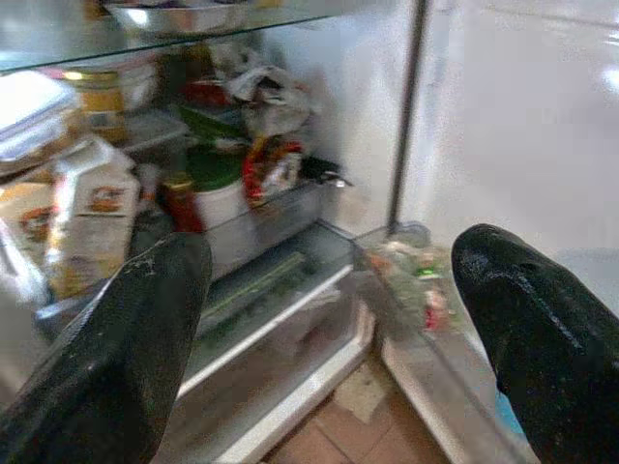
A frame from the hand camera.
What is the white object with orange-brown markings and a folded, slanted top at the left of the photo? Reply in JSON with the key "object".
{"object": "carton"}
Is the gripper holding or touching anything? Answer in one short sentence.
The gripper is open and doesn't appear to be holding anything.
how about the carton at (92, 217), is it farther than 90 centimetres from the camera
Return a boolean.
False
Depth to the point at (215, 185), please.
58.8 centimetres.
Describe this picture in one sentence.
Two black gripper fingers are in front of an open refrigerator with cartons, tubs and packages on its shelves, above a tiled floor.
